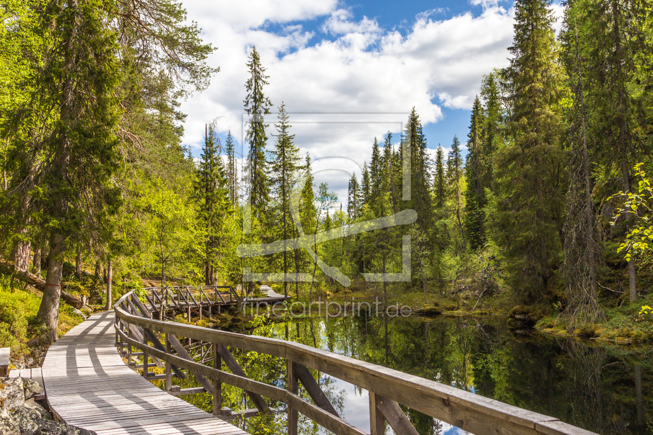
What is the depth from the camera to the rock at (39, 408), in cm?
530.5
